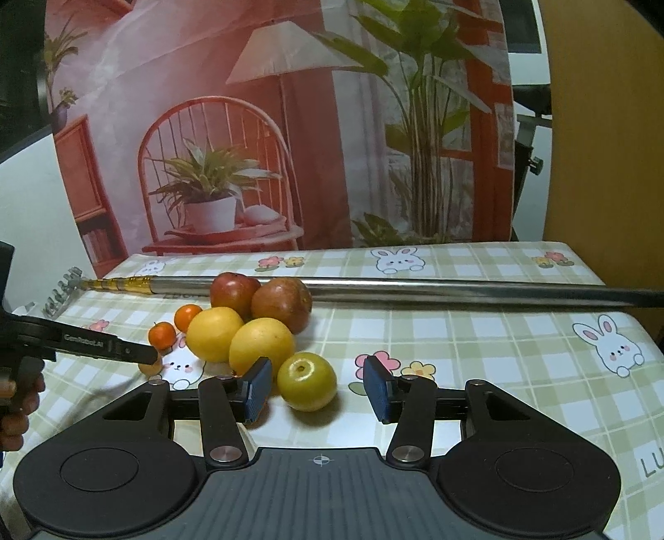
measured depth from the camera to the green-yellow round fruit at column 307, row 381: 0.226 meters
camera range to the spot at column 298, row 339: 0.325 meters
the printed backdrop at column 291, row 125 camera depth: 0.584 meters
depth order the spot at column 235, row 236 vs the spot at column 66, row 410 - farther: the spot at column 235, row 236
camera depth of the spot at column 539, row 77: 0.641 meters
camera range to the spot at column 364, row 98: 0.536 meters
